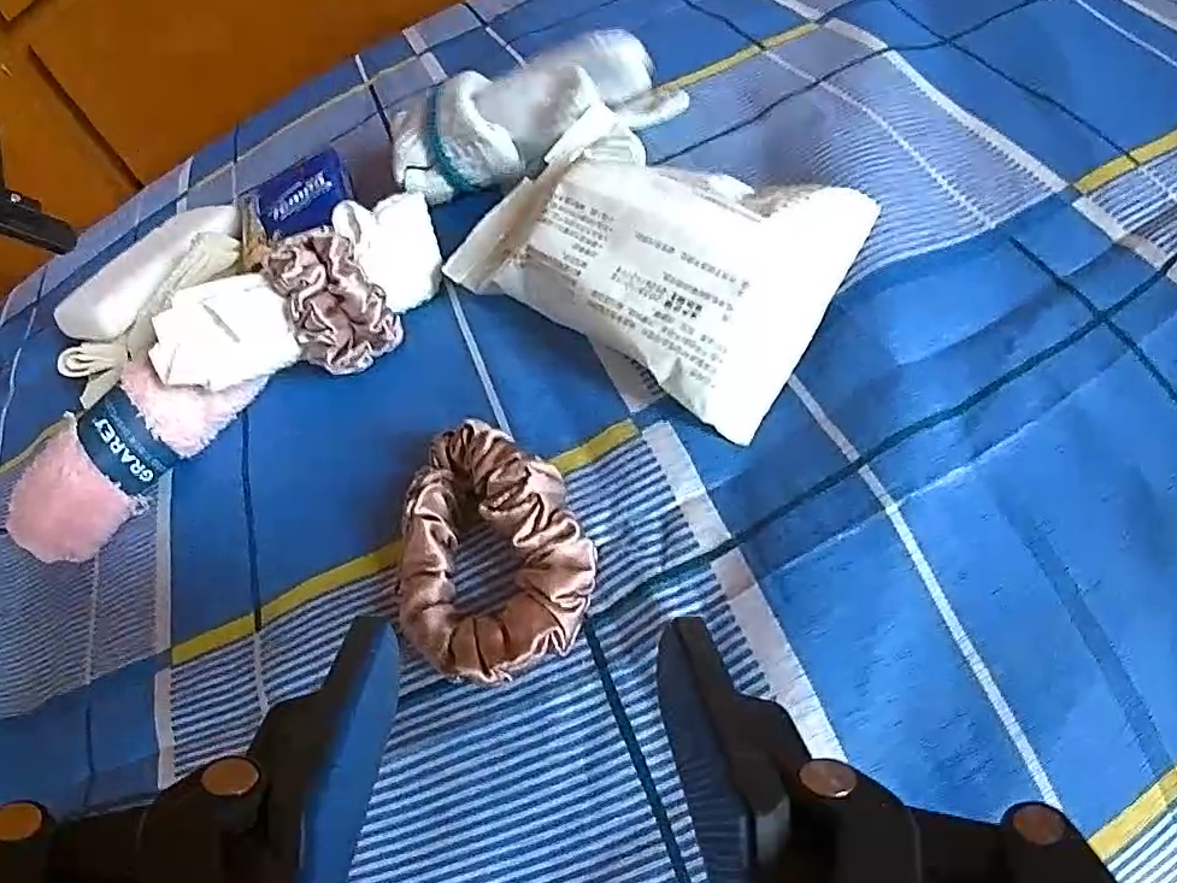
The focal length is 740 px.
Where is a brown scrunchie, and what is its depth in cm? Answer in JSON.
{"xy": [478, 469], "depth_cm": 19.2}
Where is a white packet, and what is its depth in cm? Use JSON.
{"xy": [712, 278], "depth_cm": 19.8}
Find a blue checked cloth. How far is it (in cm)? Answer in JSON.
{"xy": [1114, 507], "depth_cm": 14.0}
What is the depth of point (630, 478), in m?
0.20
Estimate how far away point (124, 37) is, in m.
0.40
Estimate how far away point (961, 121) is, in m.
0.23
